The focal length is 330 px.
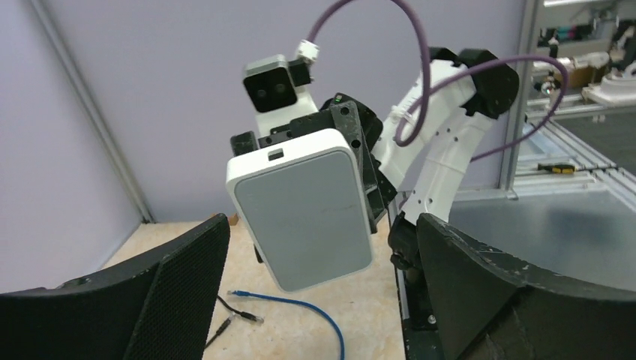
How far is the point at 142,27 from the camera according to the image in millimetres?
712

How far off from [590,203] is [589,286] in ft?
2.807

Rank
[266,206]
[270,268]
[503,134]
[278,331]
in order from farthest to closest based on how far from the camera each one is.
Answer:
[503,134], [278,331], [270,268], [266,206]

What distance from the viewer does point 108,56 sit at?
752mm

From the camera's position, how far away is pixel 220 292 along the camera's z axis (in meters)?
0.667

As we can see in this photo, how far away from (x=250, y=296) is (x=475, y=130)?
0.507 meters

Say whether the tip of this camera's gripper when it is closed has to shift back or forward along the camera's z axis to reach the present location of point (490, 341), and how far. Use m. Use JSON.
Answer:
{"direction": "back", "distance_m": 0.064}

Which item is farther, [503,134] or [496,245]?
[503,134]

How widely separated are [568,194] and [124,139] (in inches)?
44.60

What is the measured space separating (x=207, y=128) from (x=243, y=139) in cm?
60.0

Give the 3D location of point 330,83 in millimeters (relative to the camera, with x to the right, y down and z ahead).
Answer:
(16, -219, 737)

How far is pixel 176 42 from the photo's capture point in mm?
721

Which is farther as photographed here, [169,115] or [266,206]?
[169,115]

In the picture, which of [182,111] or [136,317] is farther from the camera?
[182,111]

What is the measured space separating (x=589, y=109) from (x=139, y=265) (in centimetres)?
142.5

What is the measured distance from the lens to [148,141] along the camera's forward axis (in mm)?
861

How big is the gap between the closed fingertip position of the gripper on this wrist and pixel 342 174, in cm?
3.5

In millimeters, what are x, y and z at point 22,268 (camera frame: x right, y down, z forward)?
(-605, 177, 644)

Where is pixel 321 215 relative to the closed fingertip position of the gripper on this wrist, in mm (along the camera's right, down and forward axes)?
(-1, 1, 38)

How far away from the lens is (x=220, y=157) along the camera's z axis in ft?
2.835

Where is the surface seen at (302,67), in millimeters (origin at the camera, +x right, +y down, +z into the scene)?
(-18, -100, 286)

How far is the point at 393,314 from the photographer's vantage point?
56.4 centimetres

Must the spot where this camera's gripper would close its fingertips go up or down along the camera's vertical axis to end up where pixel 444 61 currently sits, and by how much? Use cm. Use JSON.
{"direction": "up", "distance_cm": 17.7}

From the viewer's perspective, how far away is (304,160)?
16.5 cm

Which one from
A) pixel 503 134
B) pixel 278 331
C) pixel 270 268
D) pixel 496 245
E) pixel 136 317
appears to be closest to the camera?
pixel 136 317

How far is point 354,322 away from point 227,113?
1.820 feet

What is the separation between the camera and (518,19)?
635mm
